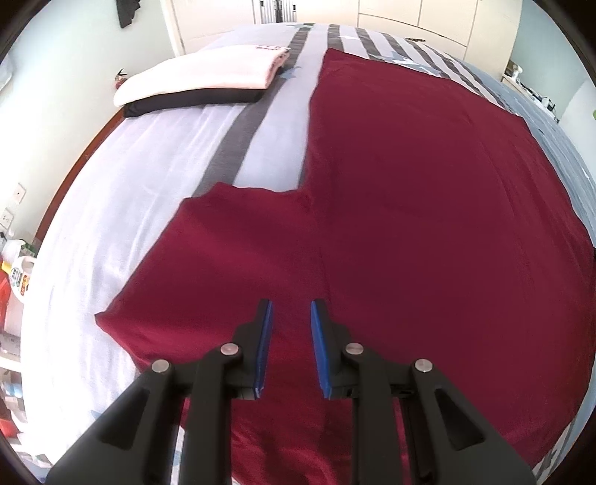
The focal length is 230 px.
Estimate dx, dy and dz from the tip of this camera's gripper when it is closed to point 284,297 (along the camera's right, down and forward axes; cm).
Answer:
(-0.7, 0.0, 1.0)

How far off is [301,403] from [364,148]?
22.1 cm

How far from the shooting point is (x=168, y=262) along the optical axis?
15.3 cm

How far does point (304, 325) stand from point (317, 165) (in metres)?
0.134

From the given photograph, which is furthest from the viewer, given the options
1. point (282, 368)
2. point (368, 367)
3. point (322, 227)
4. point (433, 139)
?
point (433, 139)

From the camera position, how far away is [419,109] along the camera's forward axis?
25.4 centimetres

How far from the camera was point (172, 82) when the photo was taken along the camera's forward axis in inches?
9.15

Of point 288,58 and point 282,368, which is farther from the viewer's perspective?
point 288,58

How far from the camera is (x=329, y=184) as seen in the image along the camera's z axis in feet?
0.602

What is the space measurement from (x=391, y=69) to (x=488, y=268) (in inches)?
16.52

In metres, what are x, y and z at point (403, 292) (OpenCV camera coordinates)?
(0.074, 0.034, 0.141)

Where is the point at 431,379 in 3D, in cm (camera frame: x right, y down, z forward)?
(4.6, 4.6, 5.5)

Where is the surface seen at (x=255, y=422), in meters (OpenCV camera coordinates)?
(-0.024, 0.107, 0.103)

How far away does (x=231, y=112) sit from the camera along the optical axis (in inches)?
9.67

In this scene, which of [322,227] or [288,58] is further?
[288,58]

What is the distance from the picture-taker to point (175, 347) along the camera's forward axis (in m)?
0.123

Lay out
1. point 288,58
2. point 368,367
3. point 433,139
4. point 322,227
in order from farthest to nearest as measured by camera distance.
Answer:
point 288,58
point 433,139
point 322,227
point 368,367

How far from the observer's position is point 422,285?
0.143 m

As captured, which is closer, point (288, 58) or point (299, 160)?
point (299, 160)

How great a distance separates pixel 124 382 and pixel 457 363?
249mm

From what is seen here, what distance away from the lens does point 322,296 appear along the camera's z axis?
0.141 meters

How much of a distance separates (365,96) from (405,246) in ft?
0.766

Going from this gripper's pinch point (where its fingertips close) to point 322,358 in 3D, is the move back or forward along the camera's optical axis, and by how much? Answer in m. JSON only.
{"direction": "back", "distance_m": 0.055}

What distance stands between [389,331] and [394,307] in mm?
17

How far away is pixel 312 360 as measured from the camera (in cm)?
12.1

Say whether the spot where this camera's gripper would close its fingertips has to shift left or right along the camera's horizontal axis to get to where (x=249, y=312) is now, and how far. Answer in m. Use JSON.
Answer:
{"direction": "left", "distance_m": 0.028}

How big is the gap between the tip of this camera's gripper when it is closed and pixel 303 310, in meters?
0.011
